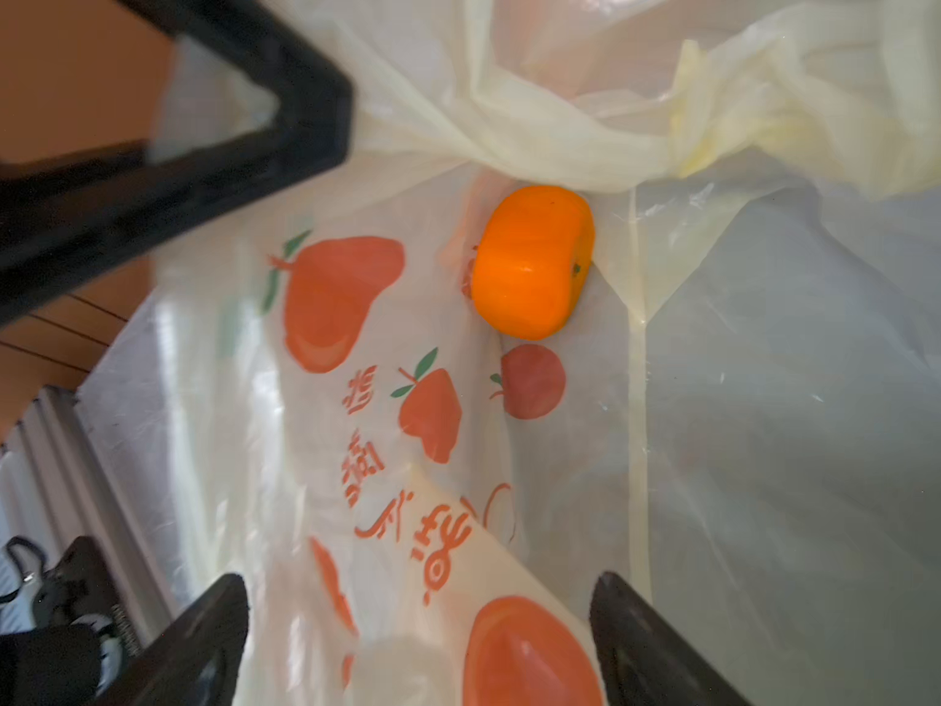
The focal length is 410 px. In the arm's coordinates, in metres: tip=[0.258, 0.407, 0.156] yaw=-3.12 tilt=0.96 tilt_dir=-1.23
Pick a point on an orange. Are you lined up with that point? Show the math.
Orange: pixel (531, 267)
Going straight down, the gripper lands at: (531, 580)
Gap right in the image ≈ 0.024 m
Gap up in the image ≈ 0.140 m
Image right, in the arm's axes = (cos(yaw), sin(yaw)) = (cos(-3.12), sin(-3.12)) = (-1.000, -0.022)
Image up, in the arm's axes = (-sin(yaw), cos(yaw)) = (0.022, -1.000)
Move = gap right * image right + gap up * image up = 0.024 * (-1.000, -0.022) + 0.140 * (0.022, -1.000) = (-0.021, -0.141) m
Goal = tip + move = (0.258, 0.407) + (-0.021, -0.141) = (0.237, 0.266) m
Length of the move = sqrt((-0.021)^2 + (-0.141)^2) = 0.143 m
Lined up (within 0.02 m)? 0.143 >= 0.02, so no
